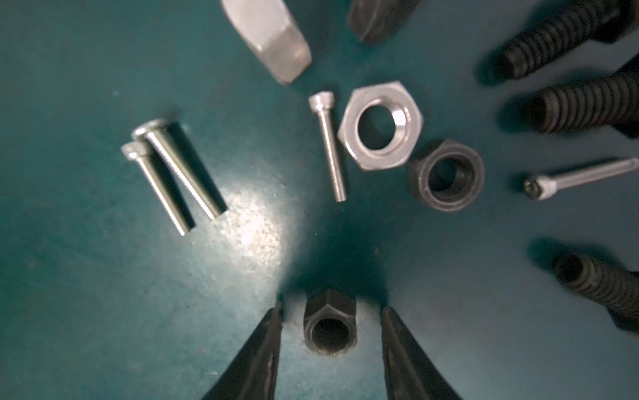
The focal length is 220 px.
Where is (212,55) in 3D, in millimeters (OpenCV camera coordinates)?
(-41, -45, 79)

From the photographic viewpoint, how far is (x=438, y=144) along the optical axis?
75mm

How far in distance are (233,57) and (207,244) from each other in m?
0.068

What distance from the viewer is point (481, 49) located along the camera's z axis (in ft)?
0.245

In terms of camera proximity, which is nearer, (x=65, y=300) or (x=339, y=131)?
(x=339, y=131)

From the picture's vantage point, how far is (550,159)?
3.22 inches

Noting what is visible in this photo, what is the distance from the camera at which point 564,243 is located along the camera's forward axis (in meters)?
0.088

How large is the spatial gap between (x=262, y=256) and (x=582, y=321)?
0.452ft

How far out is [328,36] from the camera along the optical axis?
0.248 ft

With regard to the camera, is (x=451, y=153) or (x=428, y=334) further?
(x=428, y=334)

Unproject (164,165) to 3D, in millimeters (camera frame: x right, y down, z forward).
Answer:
(-63, -10, 86)

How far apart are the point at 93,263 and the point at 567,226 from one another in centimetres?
19.4

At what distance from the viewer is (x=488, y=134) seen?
3.18 inches

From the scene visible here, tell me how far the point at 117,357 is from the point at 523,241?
0.612 feet

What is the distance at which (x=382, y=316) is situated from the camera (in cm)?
9.3

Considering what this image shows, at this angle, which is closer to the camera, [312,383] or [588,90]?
[588,90]

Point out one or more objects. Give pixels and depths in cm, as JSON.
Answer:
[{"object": "black nut", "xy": [330, 327], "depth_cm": 9.5}, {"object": "silver nut", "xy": [380, 126], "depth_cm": 8.1}, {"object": "tabletop", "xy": [87, 294], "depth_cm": 10.0}, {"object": "thin screw", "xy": [330, 145], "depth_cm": 8.0}]

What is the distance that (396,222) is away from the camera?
0.089 metres
